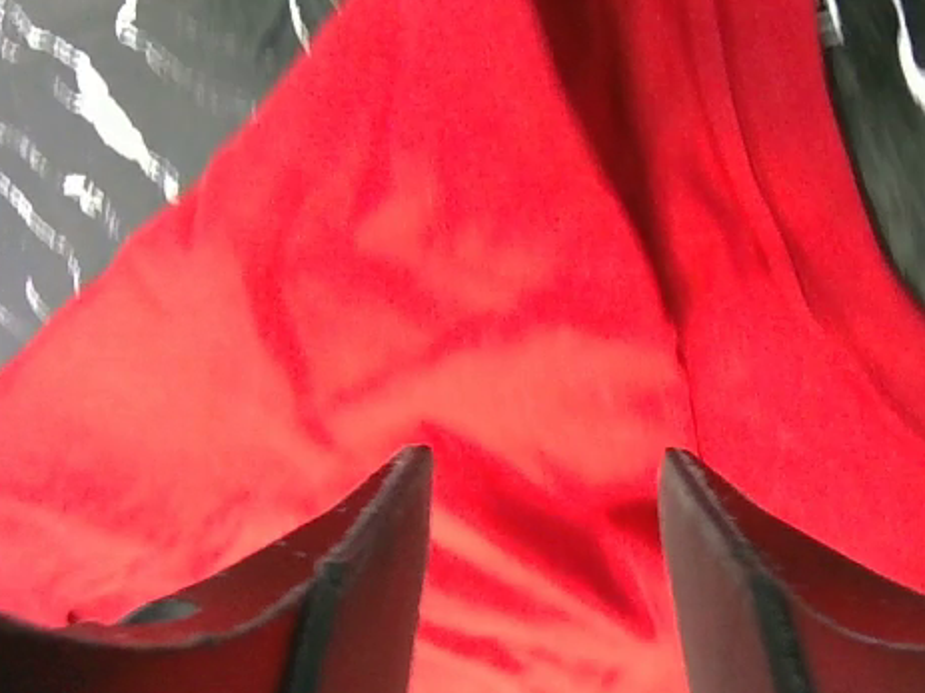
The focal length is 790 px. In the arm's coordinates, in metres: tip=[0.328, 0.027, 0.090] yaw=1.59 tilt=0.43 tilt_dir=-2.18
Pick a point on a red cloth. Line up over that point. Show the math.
Red cloth: pixel (538, 230)
Spot straight below the gripper: (642, 289)
Offset right in the image ≈ -0.028 m
Offset up in the image ≈ 0.014 m
Image right, in the arm's axes = (cos(yaw), sin(yaw)) = (cos(1.59), sin(1.59)) = (-0.019, 1.000)
Image up, in the arm's axes = (-sin(yaw), cos(yaw)) = (-1.000, -0.019)
Move = offset right × image right + offset up × image up = -0.028 × (-0.019, 1.000) + 0.014 × (-1.000, -0.019) = (-0.013, -0.028) m
New position = tip + move = (0.328, 0.027) + (-0.013, -0.028) = (0.315, -0.001) m
Length of the move = √((-0.013)² + (-0.028)²) = 0.031 m
Already lined up (within 0.02 m)? 0.031 ≥ 0.02, so no
